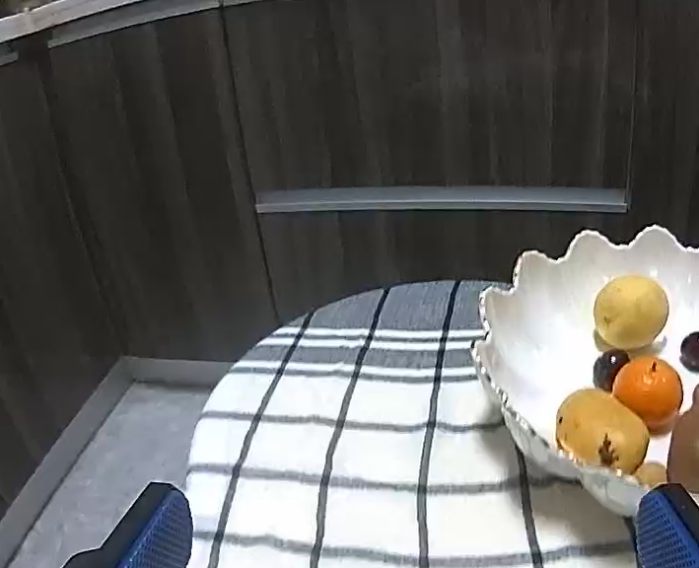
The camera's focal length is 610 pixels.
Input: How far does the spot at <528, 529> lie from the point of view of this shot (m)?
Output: 0.313
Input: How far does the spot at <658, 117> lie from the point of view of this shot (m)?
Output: 0.769
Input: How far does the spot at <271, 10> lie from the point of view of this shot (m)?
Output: 0.823
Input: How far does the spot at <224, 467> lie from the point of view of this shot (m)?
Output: 0.386
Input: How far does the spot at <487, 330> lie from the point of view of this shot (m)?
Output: 0.388
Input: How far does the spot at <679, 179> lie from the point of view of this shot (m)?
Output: 0.803
